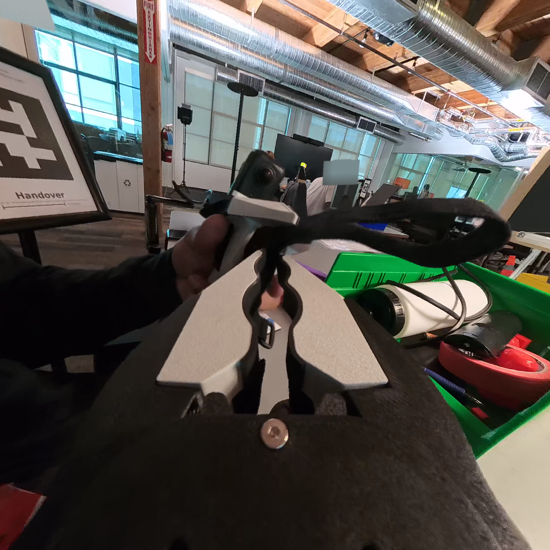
Query: Find the depth of the strap at 416,235. Answer in meters. No need to be exact.
Result: 3.5 m
Query: Find the depth of the bin at 506,297. Answer in meters. No need to be exact.
Result: 0.4 m
Query: Find the depth of the spot at pixel 323,83. Answer in meters. No need to be exact.
Result: 4.5 m
Query: Find the depth of the spot at pixel 94,131. Answer in meters. No need to be exact.
Result: 3.6 m
Query: Find the depth of the spot at pixel 382,53. Answer in meters. No need to be exact.
Result: 3.7 m
Query: Find the depth of the spot at pixel 483,90. Answer in meters. No need to be exact.
Result: 3.1 m
Query: Is the spot at pixel 375,347 out past 0.04 m from the camera?
Result: yes
Query: From the spot at pixel 110,107, how far is the strap at 416,235? Answer in meters. No need to be exact.
Result: 5.4 m
